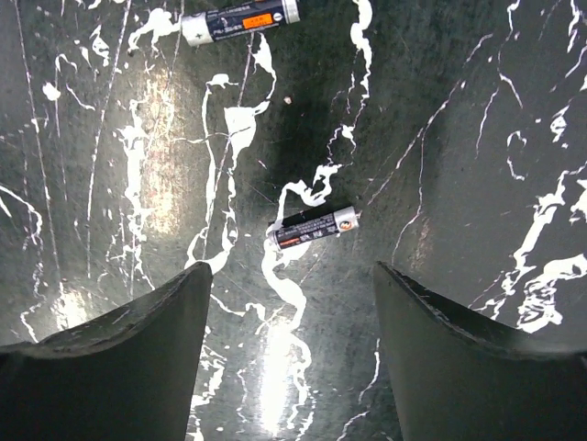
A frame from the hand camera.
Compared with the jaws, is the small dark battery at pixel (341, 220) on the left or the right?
right

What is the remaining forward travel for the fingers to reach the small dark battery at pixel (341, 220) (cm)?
2.4

